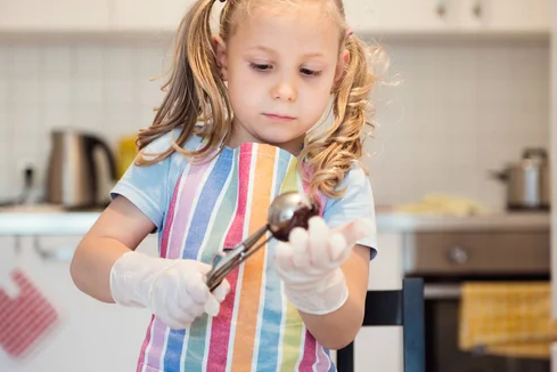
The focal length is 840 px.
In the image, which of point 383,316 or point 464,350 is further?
point 464,350

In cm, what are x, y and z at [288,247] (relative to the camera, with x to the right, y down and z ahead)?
(1, 4, 60)

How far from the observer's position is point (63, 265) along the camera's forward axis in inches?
83.9

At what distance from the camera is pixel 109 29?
2.38 meters

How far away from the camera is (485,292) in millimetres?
2179

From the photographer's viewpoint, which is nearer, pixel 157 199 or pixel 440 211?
pixel 157 199

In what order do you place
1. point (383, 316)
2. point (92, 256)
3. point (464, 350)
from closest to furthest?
point (92, 256) → point (383, 316) → point (464, 350)

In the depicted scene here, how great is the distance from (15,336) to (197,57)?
1.46m

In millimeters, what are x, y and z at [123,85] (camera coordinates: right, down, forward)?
(-488, -318, 2648)

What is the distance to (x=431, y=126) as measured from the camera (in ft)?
8.88

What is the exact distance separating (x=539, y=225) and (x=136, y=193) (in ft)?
5.40

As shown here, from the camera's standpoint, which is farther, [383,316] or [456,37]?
[456,37]

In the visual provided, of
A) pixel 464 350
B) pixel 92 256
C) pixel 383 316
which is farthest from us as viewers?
pixel 464 350

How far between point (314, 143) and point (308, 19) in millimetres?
124

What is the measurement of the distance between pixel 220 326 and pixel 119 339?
4.52ft

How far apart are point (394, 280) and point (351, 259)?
140 cm

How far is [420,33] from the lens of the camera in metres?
2.45

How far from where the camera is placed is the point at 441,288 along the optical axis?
7.19 feet

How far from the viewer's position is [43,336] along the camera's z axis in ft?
6.89

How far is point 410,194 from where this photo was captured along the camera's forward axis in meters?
2.68

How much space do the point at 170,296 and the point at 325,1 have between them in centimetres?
33

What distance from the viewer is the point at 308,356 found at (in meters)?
0.82

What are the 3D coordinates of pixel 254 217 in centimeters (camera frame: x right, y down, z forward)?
(-2, 3, 81)
